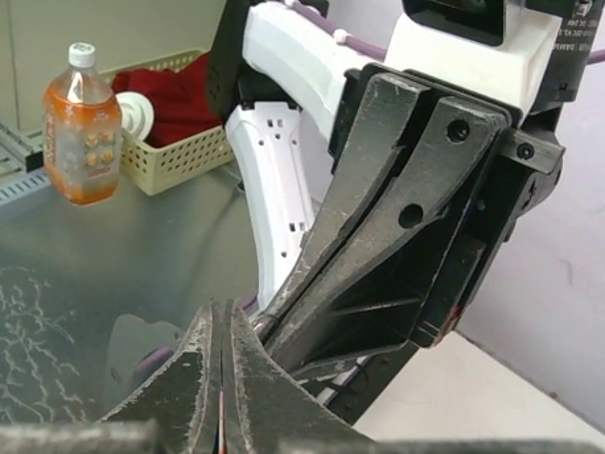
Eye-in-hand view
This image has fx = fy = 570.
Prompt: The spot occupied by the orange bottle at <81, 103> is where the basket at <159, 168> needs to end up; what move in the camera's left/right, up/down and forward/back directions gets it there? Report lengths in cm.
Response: 7.9 to the left / 6.1 up / 10.3 back

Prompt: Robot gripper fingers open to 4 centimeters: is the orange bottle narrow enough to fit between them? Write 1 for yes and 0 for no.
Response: 0

